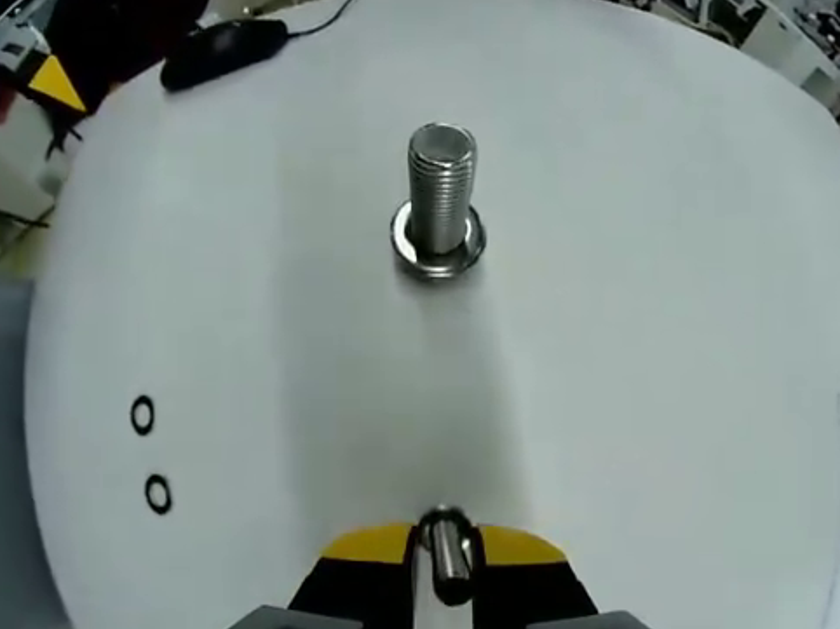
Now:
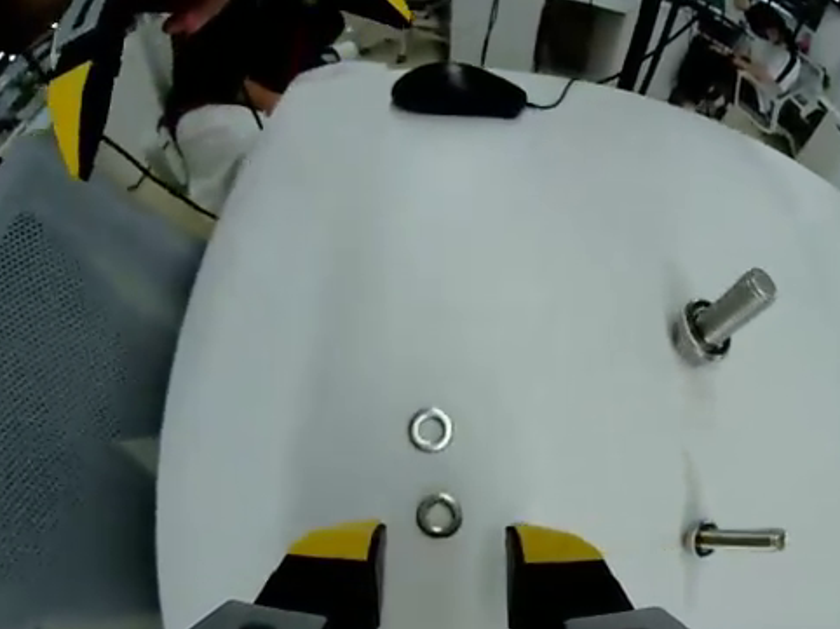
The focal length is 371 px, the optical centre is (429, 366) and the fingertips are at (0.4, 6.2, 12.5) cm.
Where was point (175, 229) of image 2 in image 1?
[18, 287]
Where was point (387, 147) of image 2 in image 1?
[156, 136]
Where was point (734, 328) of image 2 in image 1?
[455, 224]
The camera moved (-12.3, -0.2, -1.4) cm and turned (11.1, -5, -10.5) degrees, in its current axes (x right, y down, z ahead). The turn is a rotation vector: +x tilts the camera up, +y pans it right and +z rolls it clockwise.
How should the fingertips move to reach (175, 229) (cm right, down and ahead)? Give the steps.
Same point in image 1: (18, 287)
Lens distortion: too large to triangulate
Depth by eye ≈ 18.9 cm
Right of the camera ≈ -16.7 cm
Down from the camera ≈ -9.0 cm
Offset = (right, down, depth) − fingertips = (-16.7, -9.0, 18.9) − (0.4, 6.2, 12.5) = (-17.1, -15.2, 6.4) cm
Would the fingertips close on that exact spot? no
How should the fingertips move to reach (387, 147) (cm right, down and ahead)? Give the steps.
Same point in image 1: (156, 136)
Lens distortion: too large to triangulate
Depth by eye ≈ 22.9 cm
Right of the camera ≈ -3.0 cm
Down from the camera ≈ -15.6 cm
Offset = (right, down, depth) − fingertips = (-3.0, -15.6, 22.9) − (0.4, 6.2, 12.5) = (-3.4, -21.8, 10.4) cm
Would the fingertips close on that exact spot? no
